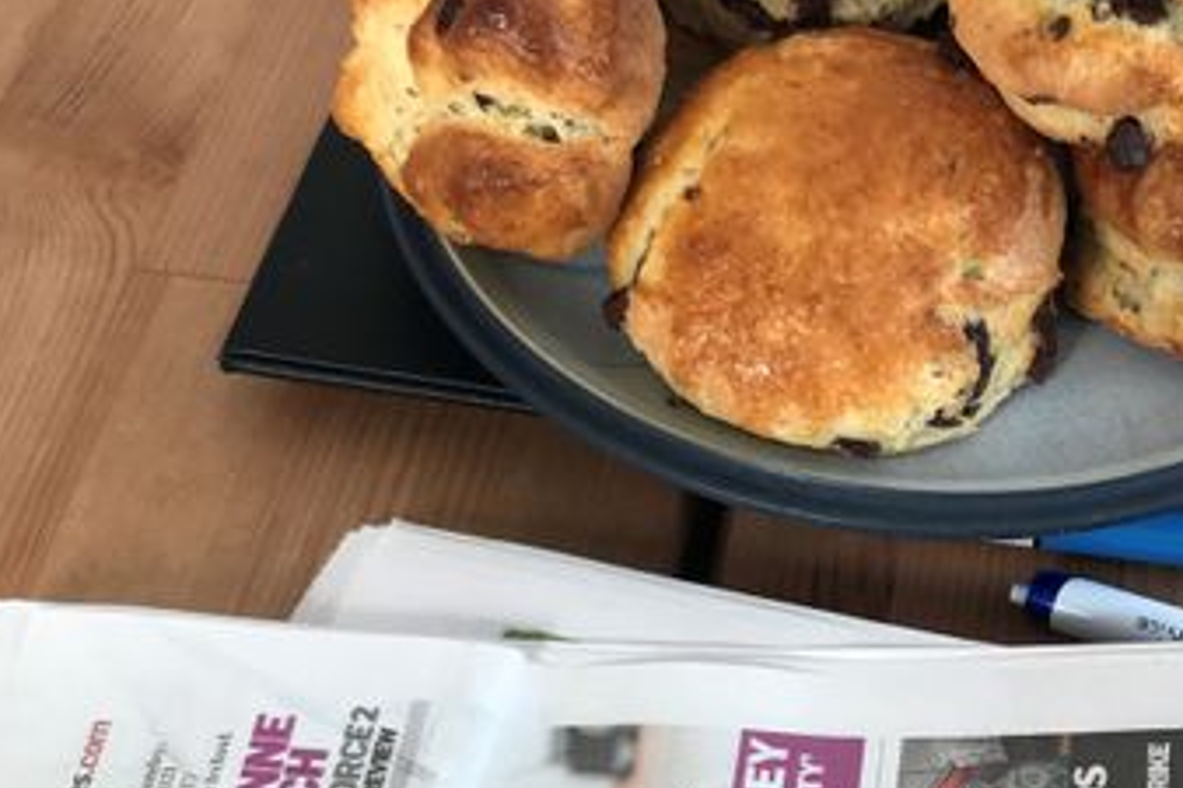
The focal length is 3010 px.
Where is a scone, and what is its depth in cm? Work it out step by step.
Pixel: (841, 246)
Edge pixels: (610, 246), (1058, 246)
Size in the image = 1058 − 610 = 448 px
Actual size ≈ 9.4 cm
Depth = focal length × actual size / size in the image = 3010 × 9.4 / 448 = 63.2 cm
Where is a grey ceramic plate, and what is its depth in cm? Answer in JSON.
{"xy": [1041, 429], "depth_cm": 65.0}
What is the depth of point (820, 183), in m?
0.627
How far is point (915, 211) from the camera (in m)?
0.627
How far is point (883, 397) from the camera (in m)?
0.623
